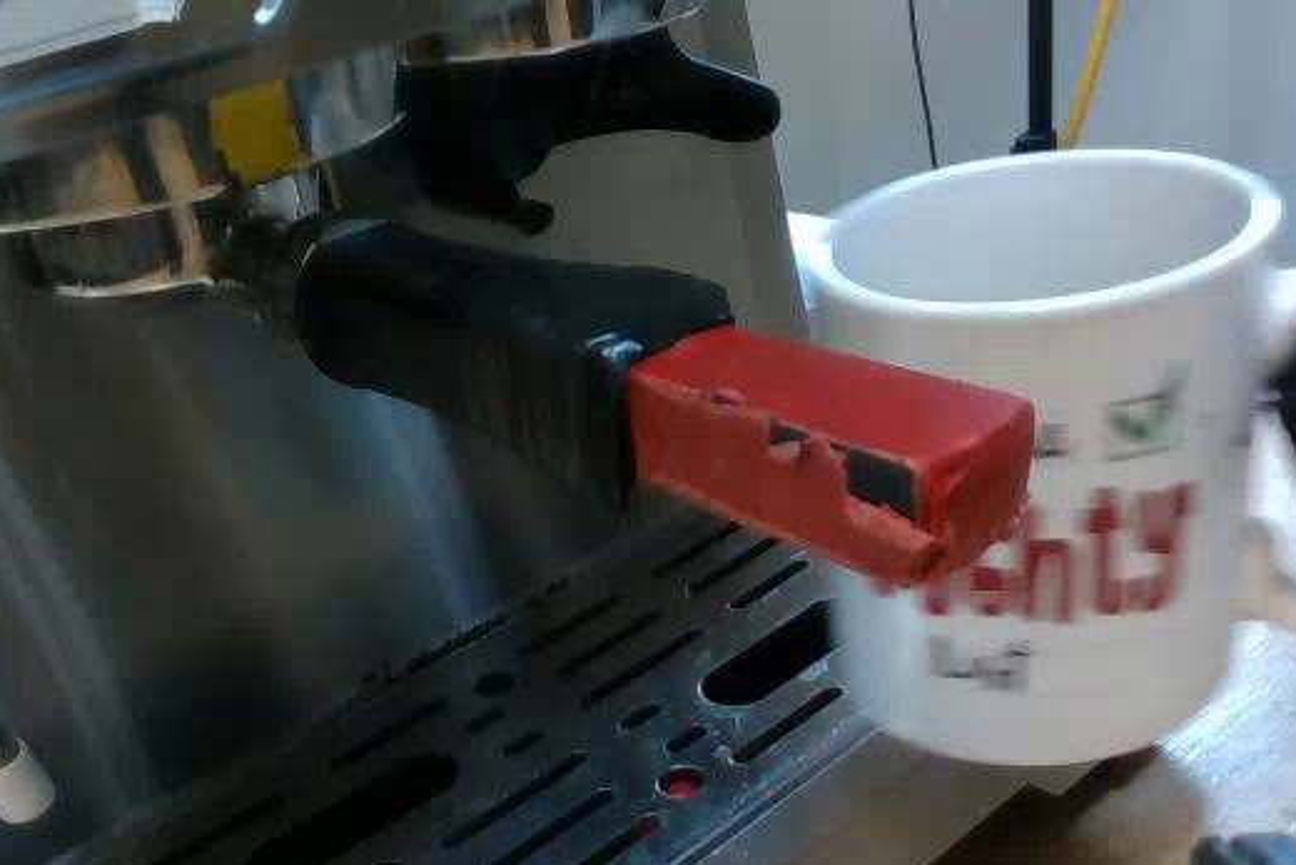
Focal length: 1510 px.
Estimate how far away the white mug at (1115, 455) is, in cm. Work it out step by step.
Actual size ≈ 12.7 cm
Endpoints: (1083, 153), (1147, 743)
Size in the image = √((1147 - 1083)² + (743 - 153)²) = 593 px
Depth = focal length · actual size / size in the image = 1510 · 12.7 / 593 = 32.3 cm
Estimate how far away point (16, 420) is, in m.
0.309
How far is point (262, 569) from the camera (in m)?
0.363
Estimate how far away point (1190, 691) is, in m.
0.317
